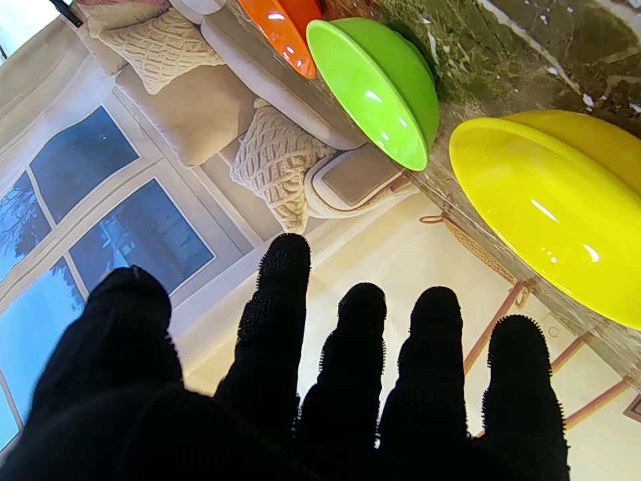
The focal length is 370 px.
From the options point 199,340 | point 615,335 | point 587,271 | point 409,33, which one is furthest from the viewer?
point 199,340

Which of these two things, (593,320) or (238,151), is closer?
(593,320)

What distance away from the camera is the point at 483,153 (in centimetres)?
22.5

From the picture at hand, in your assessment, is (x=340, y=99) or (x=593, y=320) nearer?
(x=340, y=99)

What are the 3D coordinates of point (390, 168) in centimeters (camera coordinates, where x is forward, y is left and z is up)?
(61.8, -11.7, 12.0)

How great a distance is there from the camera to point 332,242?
0.579 m

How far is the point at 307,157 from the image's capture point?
655 millimetres

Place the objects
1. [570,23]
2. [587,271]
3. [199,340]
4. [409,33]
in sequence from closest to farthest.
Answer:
[570,23], [587,271], [409,33], [199,340]

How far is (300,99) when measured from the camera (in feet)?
2.245

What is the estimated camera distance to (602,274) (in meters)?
0.223

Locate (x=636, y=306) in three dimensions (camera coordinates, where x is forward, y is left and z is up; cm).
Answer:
(20.4, -17.4, -3.7)

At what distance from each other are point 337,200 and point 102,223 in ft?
1.459

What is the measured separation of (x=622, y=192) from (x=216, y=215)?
22.45 inches

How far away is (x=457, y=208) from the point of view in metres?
0.505

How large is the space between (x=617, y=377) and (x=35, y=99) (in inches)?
48.52

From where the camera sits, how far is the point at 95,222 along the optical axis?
0.676m

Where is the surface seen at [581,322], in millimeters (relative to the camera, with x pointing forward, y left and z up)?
(456, -322, -101)

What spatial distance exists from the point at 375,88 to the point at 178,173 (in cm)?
46.3

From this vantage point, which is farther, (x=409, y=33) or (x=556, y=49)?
(x=409, y=33)

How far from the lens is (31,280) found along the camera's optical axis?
0.672 m

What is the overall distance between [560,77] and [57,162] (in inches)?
34.85

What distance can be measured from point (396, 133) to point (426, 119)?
0.068m

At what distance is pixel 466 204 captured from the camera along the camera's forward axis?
456 mm
